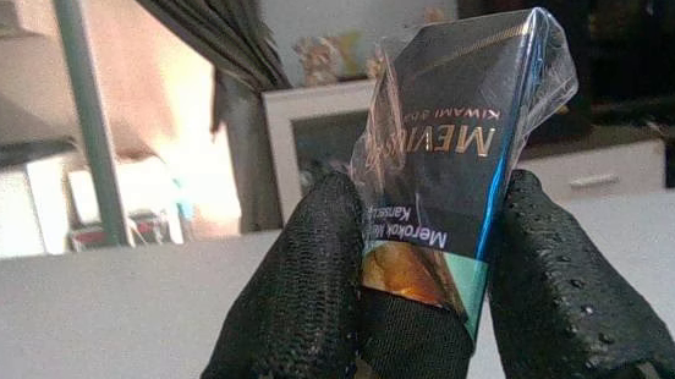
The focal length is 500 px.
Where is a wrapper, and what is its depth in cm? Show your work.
Position in the image: (466, 86)
Opposite edges: (386, 291), (499, 14)
Span in the image = √((499 - 386)² + (291 - 14)²) = 299 px
True span ≈ 5.7 cm
Distance = focal length × true span / span in the image = 500 × 5.7 / 299 = 9.5 cm
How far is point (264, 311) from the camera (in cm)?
6.3
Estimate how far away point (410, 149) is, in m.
0.095
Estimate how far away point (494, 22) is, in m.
0.097
